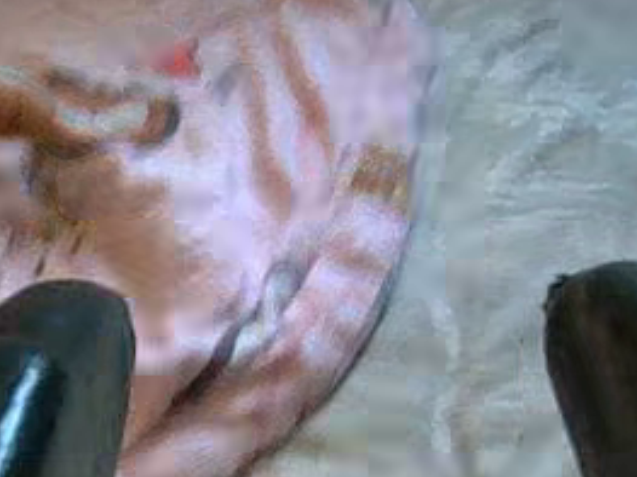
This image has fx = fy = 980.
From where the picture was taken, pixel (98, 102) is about 0.738 metres away.
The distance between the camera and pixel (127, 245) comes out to 0.589 metres.
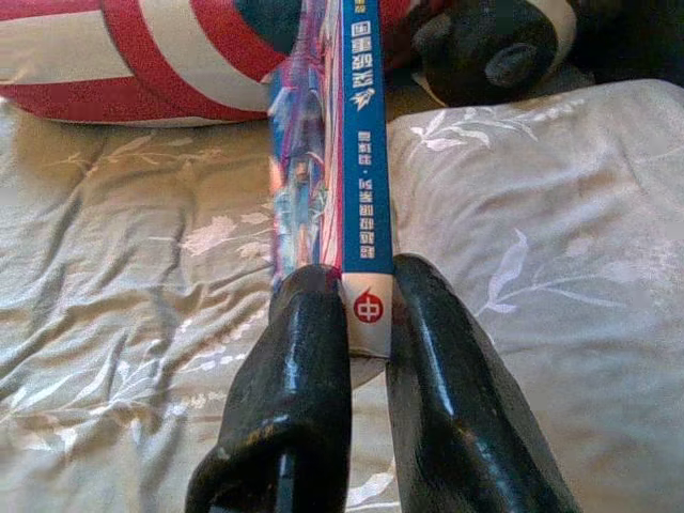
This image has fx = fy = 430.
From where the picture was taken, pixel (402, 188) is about 0.482 metres away.
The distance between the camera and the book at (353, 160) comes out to 0.091 metres.
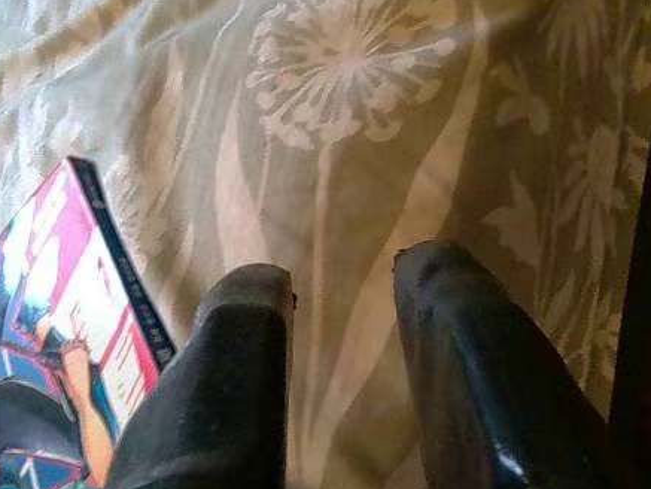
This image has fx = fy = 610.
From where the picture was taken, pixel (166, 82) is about 0.252 metres away.
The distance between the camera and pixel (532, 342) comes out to 0.068 metres.
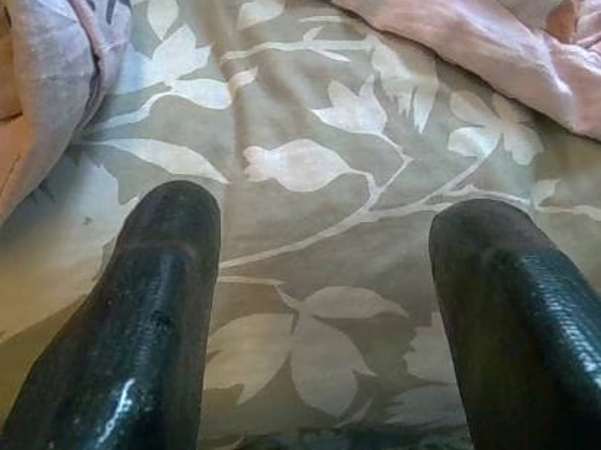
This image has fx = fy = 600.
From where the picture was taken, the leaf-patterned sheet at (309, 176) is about 0.237 metres away.
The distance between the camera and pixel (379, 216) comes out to 0.237 metres.
